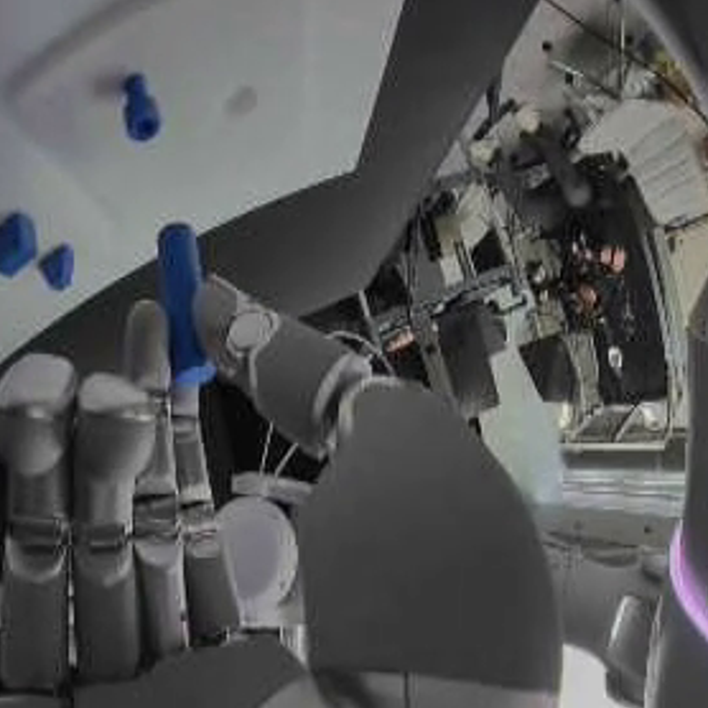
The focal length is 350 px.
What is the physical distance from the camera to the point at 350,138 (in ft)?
0.742

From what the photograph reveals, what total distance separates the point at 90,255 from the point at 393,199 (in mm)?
283

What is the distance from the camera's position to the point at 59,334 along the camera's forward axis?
236 mm

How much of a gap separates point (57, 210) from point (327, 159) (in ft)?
0.569

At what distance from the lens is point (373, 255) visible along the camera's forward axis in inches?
19.89

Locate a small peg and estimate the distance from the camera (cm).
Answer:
(136, 103), 9.6 cm

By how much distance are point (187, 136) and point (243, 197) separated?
0.080 m

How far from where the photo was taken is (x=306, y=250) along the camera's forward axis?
38.4cm

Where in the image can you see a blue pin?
(182,296)

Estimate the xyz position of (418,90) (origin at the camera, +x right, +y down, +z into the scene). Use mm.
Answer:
(50, -138, 211)

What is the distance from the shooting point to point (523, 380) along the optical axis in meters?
3.590

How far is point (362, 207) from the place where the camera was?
0.344 meters

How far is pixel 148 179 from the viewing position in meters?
0.156

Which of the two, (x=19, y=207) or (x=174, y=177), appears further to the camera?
(x=174, y=177)

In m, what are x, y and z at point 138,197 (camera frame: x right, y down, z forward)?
(-0.113, -0.077, 0.162)

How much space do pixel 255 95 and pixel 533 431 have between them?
412.2 cm

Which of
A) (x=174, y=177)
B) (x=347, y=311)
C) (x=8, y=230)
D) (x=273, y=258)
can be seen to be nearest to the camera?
(x=8, y=230)

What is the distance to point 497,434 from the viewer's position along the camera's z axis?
3.698m
